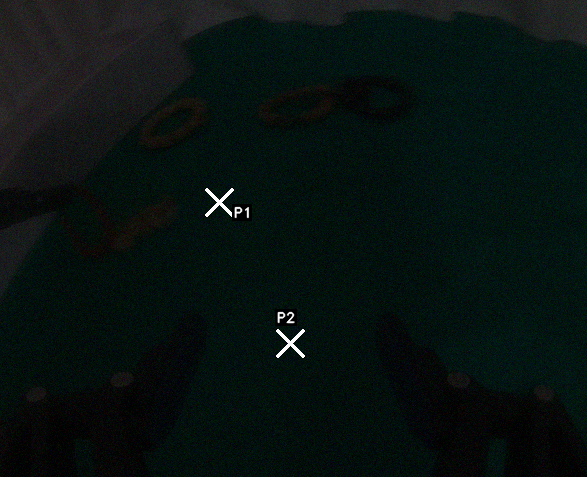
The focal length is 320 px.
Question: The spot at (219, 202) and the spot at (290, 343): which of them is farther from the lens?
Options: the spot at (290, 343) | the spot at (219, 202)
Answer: the spot at (219, 202)

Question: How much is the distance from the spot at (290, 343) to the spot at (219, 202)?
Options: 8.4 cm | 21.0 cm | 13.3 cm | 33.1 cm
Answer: 13.3 cm

